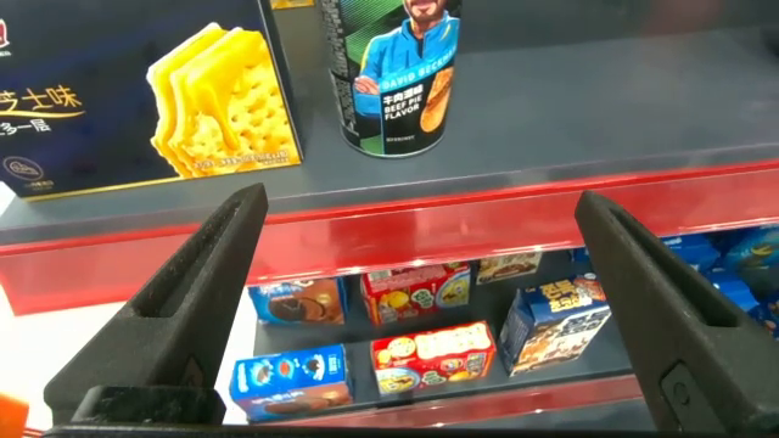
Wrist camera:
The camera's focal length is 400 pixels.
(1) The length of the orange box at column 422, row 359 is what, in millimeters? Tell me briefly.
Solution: I'd say 143 millimeters.
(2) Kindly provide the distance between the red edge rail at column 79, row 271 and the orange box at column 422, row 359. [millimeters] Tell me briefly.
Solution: 350 millimeters or so.
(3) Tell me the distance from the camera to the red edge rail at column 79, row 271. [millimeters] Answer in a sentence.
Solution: The camera is 206 millimeters from the red edge rail at column 79, row 271.
